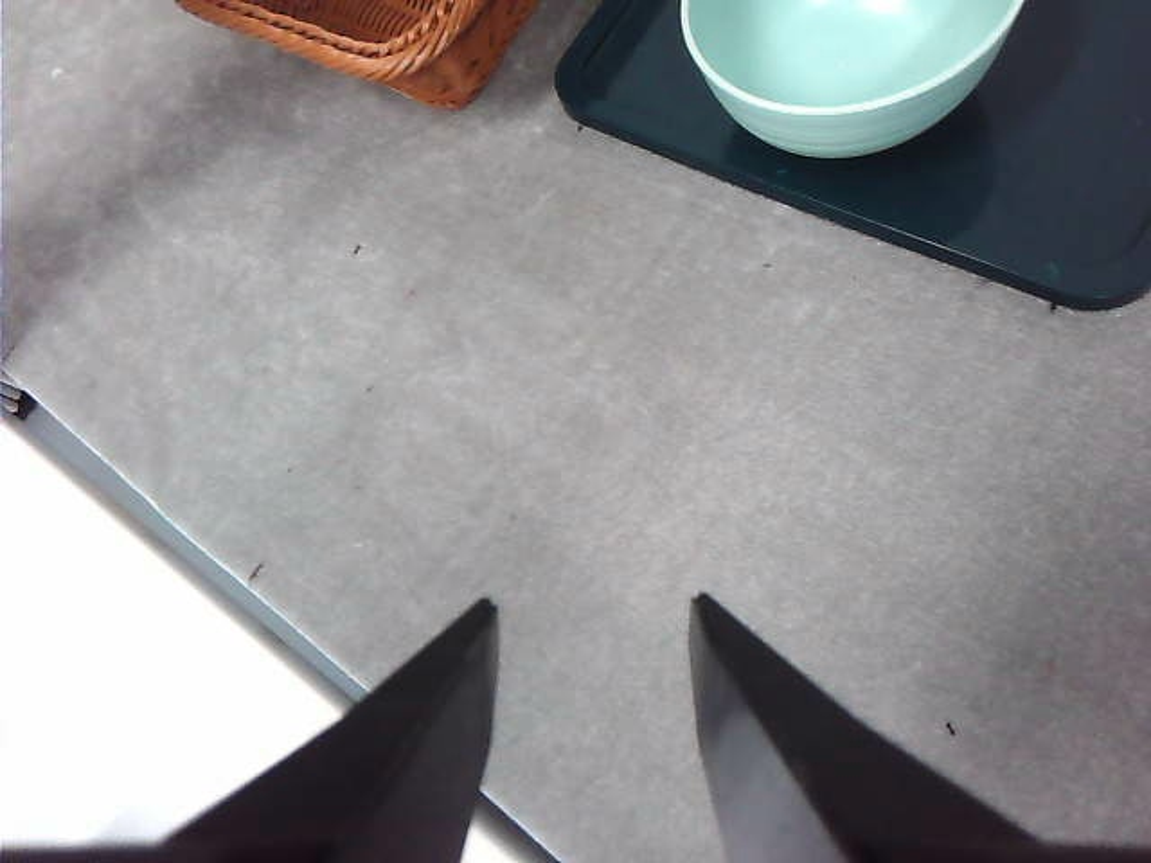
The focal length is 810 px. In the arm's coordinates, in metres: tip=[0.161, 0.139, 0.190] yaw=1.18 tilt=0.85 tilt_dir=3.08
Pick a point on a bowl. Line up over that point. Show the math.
Bowl: pixel (846, 65)
Where the gripper would land: (762, 718)
Gap right in the image ≈ 0.056 m
Gap up in the image ≈ 0.258 m
Image right, in the arm's axes = (cos(yaw), sin(yaw)) = (cos(1.18), sin(1.18)) = (0.381, 0.925)
Image up, in the arm's axes = (-sin(yaw), cos(yaw)) = (-0.925, 0.381)
Move = gap right * image right + gap up * image up = 0.056 * (0.381, 0.925) + 0.258 * (-0.925, 0.381) = (-0.217, 0.150) m
Target = tip + move = (0.161, 0.139) + (-0.217, 0.150) = (-0.056, 0.289) m
Distance to move = sqrt((-0.217)^2 + 0.150^2) = 0.264 m
Lined up before the move (within 0.02 m)? 0.264 >= 0.02, so no
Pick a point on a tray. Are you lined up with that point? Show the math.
Tray: pixel (1063, 200)
Where the gripper would land: (762, 718)
Gap right in the image ≈ 0.123 m
Gap up in the image ≈ 0.176 m
Image right, in the arm's axes = (cos(yaw), sin(yaw)) = (cos(1.18), sin(1.18)) = (0.381, 0.925)
Image up, in the arm's axes = (-sin(yaw), cos(yaw)) = (-0.925, 0.381)
Move = gap right * image right + gap up * image up = 0.123 * (0.381, 0.925) + 0.176 * (-0.925, 0.381) = (-0.116, 0.181) m
Target = tip + move = (0.161, 0.139) + (-0.116, 0.181) = (0.045, 0.320) m
Distance to move = sqrt((-0.116)^2 + 0.181^2) = 0.215 m
Lined up (within 0.02 m)? 0.215 >= 0.02, so no
